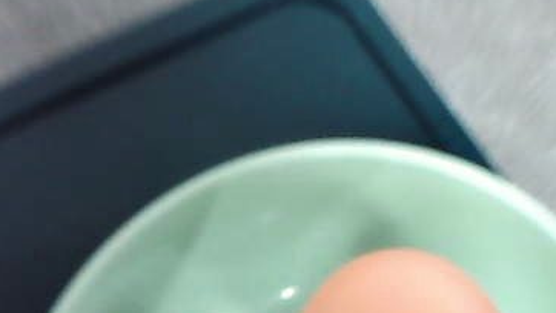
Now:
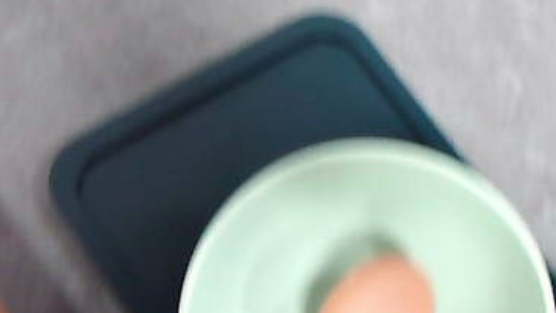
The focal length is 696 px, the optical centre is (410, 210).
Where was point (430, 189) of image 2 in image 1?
[466, 226]
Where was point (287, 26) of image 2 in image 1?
out of view
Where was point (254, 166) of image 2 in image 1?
[191, 178]
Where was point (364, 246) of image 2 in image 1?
hidden
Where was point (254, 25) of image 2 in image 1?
out of view
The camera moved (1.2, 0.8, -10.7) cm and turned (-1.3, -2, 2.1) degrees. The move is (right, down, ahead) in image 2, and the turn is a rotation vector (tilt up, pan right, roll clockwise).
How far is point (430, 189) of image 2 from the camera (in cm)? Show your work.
Same point in image 1: (466, 226)
Lens distortion: small
Corrected for the turn = (466, 226) rotated by (1.3, 2, -2.1) degrees = (491, 208)
Shift in x = 491 − 430 = 61 px
Pixels from centre = 491 − 410 = 81 px
Depth = (focal length × move right − pixels from centre × move ahead) / shift = (696 × 1.2 − 81 × (-10.7)) / 61 = (835.2 − (-866.7)) / 61 = 1701.9 / 61 = 27.9 cm
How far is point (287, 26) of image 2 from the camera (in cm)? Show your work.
Same point in image 1: out of view, so can't triangulate
Depth by eye ≈ 34.2 cm
